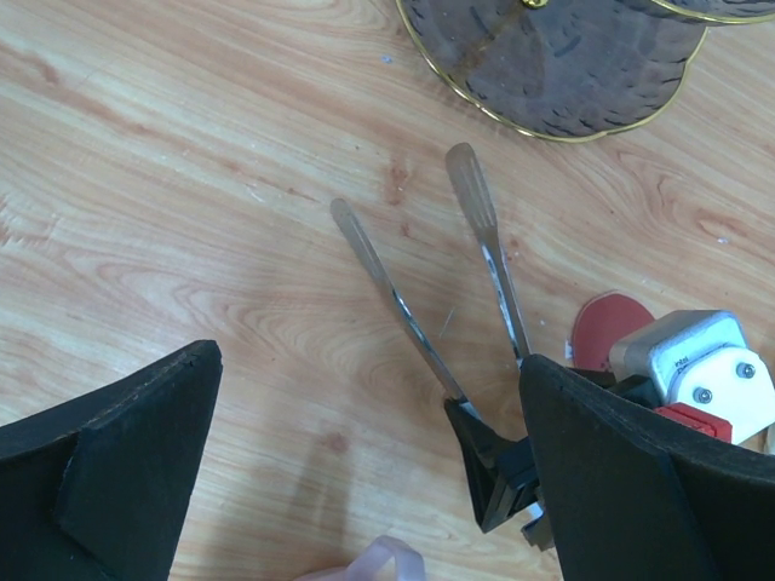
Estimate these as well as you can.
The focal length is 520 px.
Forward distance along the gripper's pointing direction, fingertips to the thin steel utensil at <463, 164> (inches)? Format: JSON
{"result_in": 8.4}
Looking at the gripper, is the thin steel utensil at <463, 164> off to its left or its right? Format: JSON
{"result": "right"}
